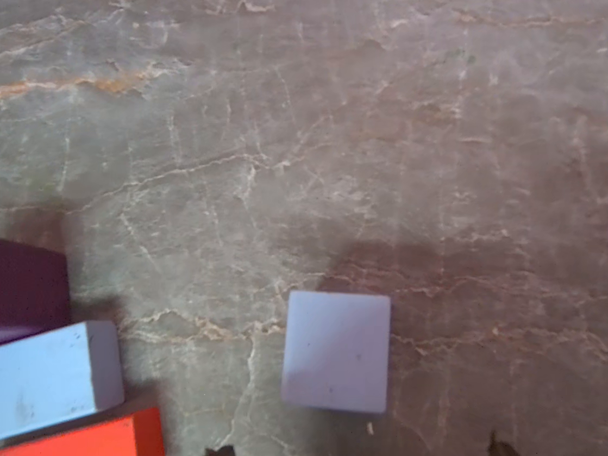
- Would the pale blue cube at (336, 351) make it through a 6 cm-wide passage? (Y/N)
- Y
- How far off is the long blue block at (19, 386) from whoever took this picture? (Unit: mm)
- approx. 122 mm
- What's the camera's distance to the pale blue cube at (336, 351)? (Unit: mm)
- approx. 103 mm
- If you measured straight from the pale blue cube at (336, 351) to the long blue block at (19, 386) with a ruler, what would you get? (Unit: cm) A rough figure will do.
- approx. 11 cm
